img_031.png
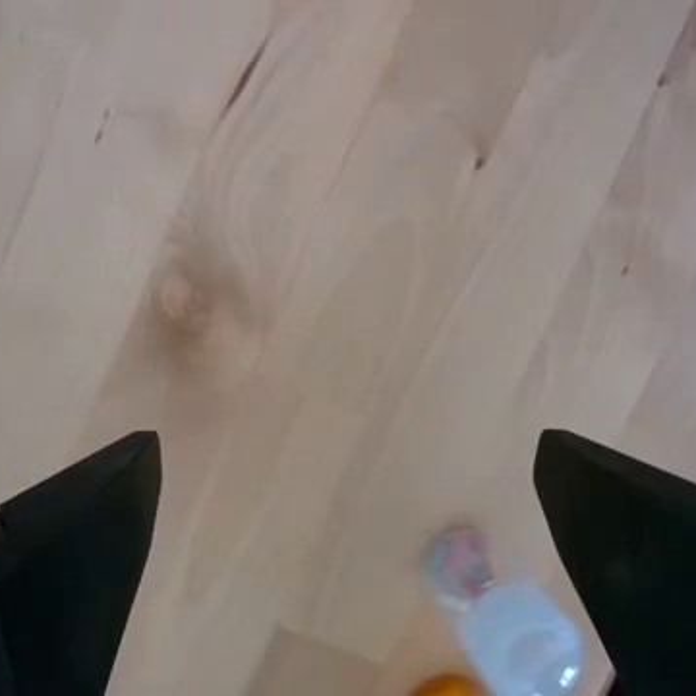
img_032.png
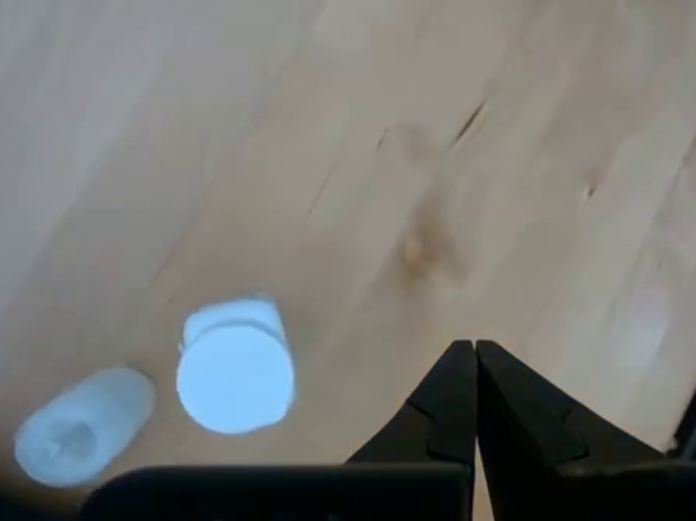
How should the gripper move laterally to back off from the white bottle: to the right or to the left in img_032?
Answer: right
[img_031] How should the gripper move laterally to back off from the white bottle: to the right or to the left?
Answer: left
